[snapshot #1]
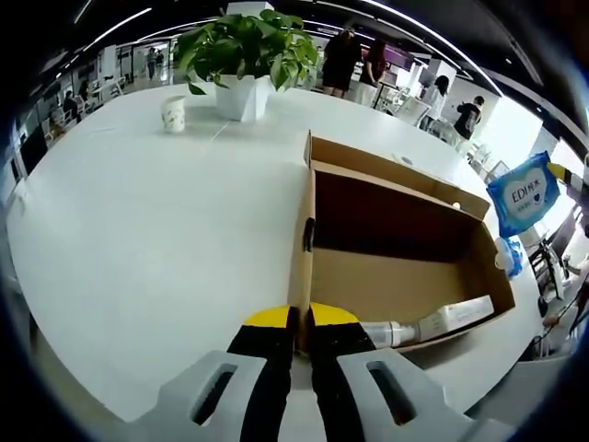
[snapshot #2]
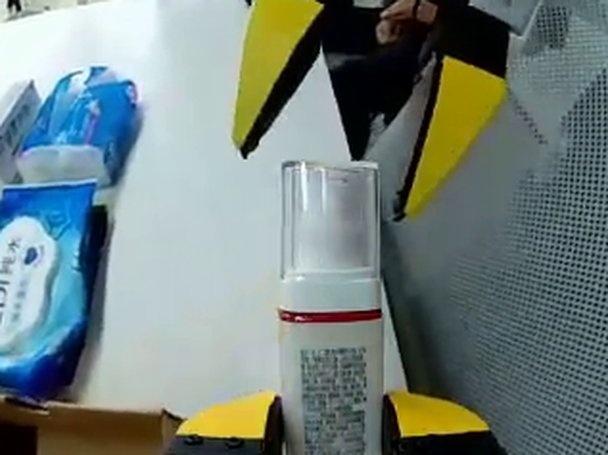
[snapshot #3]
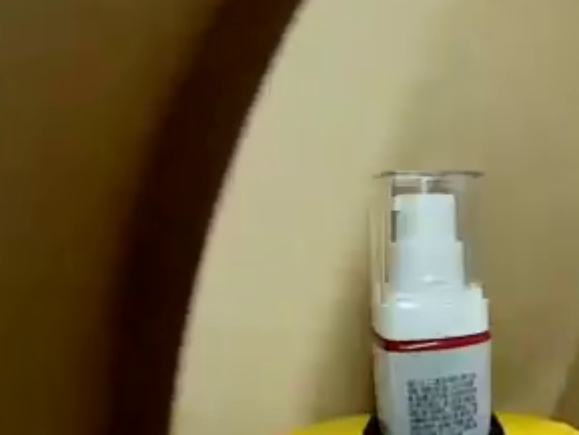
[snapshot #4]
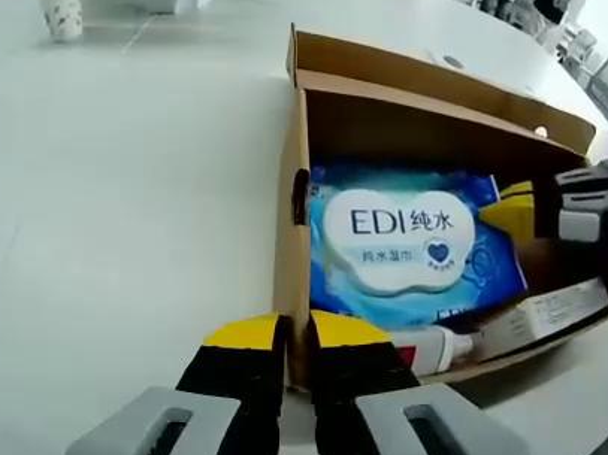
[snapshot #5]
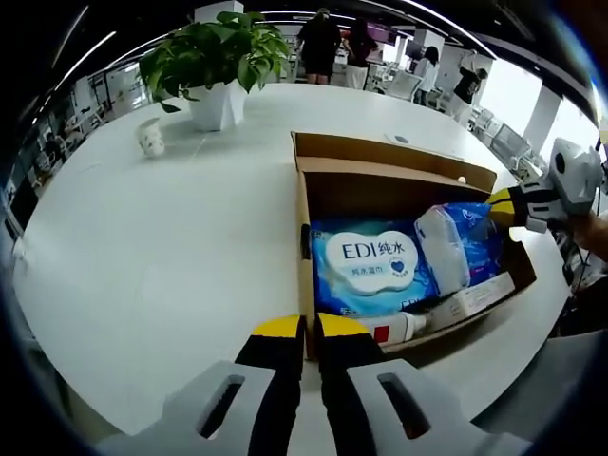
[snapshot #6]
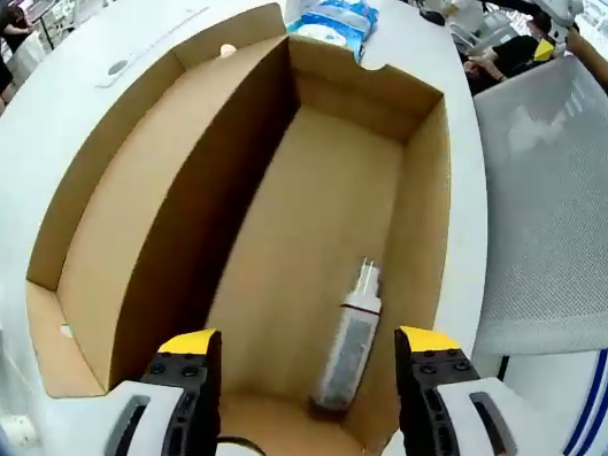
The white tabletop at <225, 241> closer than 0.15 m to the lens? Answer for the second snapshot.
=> no
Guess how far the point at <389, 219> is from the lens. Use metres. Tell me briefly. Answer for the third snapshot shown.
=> 0.10 m, roughly.
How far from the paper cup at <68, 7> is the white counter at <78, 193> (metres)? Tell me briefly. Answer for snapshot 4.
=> Close to 0.31 m.
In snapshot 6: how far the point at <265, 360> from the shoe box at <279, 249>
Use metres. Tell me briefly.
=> approx 0.09 m
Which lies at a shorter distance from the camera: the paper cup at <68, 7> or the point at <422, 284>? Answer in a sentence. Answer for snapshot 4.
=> The point at <422, 284> sits closer.
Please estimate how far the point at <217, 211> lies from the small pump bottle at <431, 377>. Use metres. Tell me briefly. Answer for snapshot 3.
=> roughly 0.08 m
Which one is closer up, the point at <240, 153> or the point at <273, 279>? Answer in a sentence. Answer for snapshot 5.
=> That's the point at <273, 279>.
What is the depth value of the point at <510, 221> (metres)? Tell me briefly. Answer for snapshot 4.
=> 0.20 m or so.
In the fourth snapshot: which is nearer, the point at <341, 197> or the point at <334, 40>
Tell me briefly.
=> The point at <341, 197>.
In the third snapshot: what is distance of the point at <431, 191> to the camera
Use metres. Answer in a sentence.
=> It's roughly 0.10 m from the lens.
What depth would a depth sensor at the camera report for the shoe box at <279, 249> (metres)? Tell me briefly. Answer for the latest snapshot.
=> Looks like 0.20 m.
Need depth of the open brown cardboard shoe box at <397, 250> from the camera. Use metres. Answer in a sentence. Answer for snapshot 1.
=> It's about 0.24 m away.
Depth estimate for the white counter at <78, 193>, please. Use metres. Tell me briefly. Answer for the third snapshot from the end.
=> 0.20 m, roughly.
